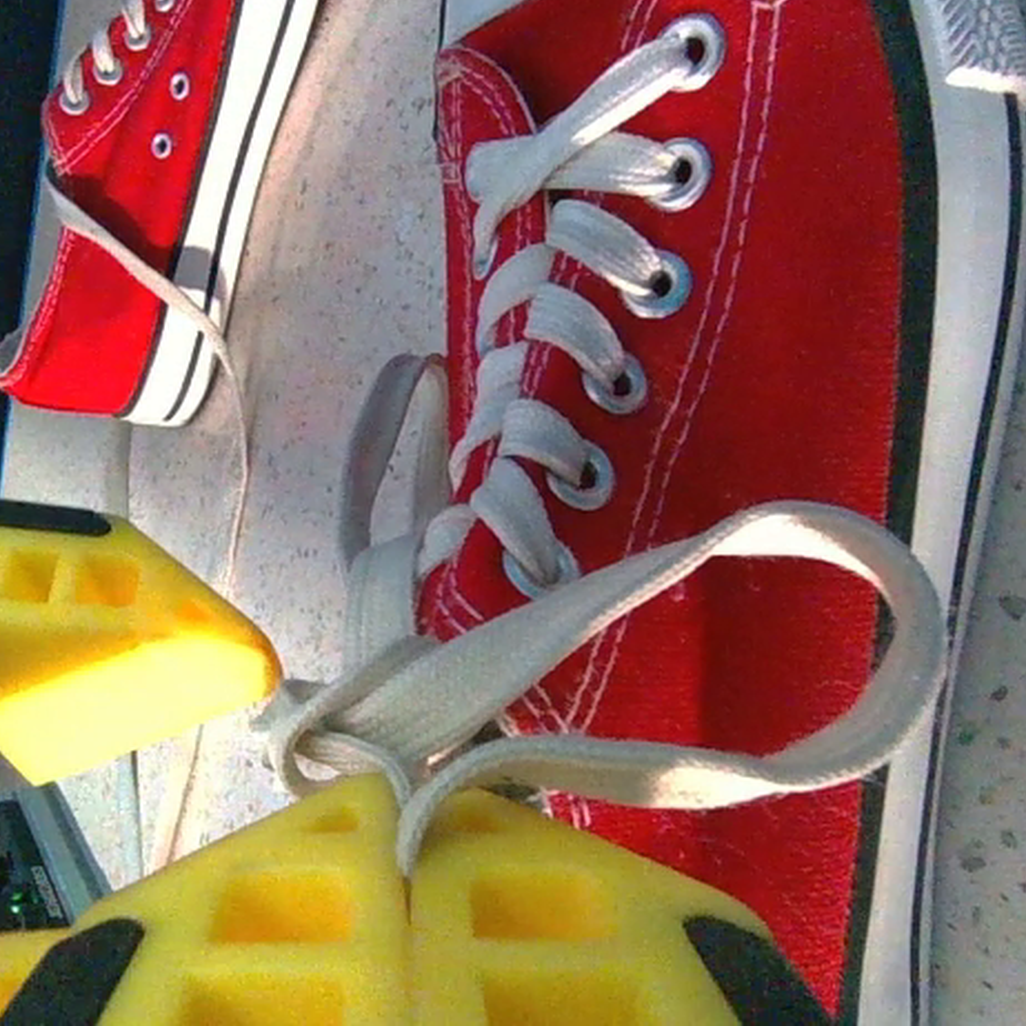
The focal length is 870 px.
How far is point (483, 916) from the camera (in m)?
0.068
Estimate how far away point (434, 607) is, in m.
0.104
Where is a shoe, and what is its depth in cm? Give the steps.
Position in the image: (161, 116)
Opposite edges: (48, 146), (251, 203)
Apparent size = sqrt((251 - 48)^2 + (203 - 146)^2) = 211 px
Real size: about 6.9 cm
Depth = focal length * real size / apparent size = 870 * 6.9 / 211 = 28.5 cm
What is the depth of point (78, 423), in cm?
47.4
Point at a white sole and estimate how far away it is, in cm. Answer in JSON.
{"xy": [265, 16], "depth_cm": 27.1}
